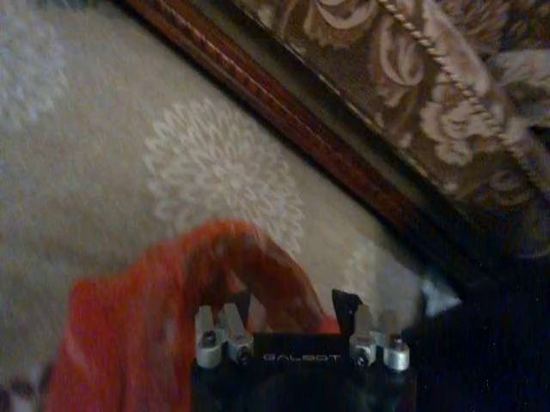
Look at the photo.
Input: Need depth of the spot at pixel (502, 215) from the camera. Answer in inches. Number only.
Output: 32.0
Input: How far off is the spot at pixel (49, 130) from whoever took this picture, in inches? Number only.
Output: 20.7
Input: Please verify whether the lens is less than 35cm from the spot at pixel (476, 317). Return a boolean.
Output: false
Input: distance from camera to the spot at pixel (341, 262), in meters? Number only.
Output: 0.867
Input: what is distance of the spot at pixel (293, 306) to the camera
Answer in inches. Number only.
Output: 14.5
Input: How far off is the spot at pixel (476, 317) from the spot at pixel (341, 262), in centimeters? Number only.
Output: 36.8
